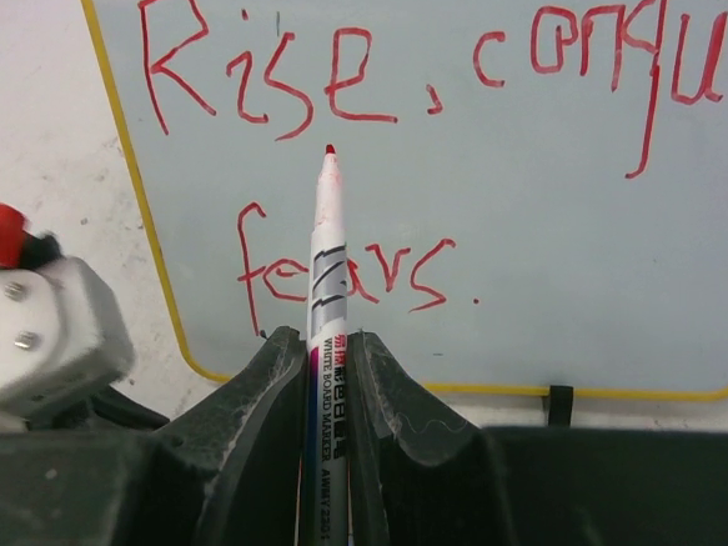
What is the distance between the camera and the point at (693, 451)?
33 mm from the camera.
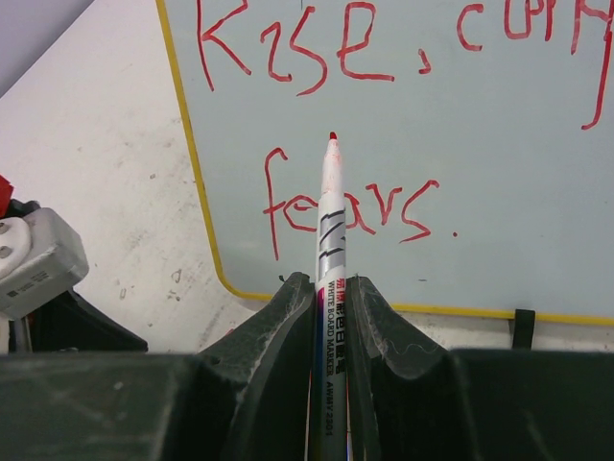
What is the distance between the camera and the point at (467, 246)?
285 mm from the camera.
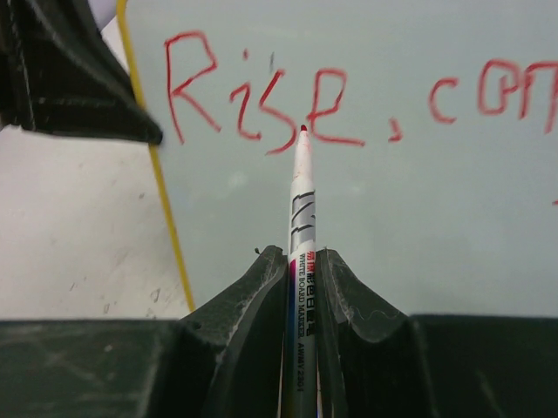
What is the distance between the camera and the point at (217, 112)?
259 mm from the camera.
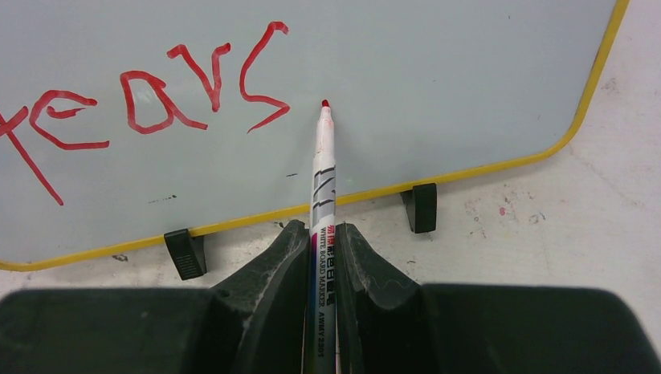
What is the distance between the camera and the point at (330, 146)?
152 mm from the camera.
